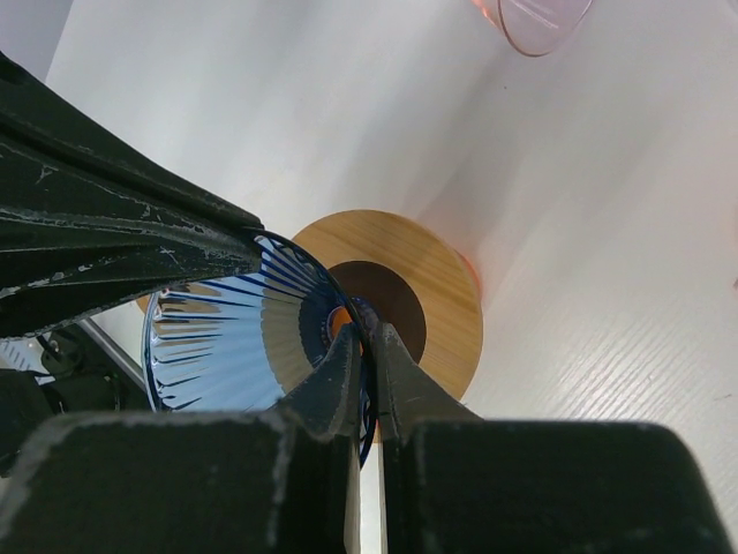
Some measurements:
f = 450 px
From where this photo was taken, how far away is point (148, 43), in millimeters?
444 mm
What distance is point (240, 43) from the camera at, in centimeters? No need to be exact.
41 cm
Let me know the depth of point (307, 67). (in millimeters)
385 mm
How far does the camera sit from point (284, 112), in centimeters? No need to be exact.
40 cm
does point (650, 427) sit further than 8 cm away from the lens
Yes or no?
no
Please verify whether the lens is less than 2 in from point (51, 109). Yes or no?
no
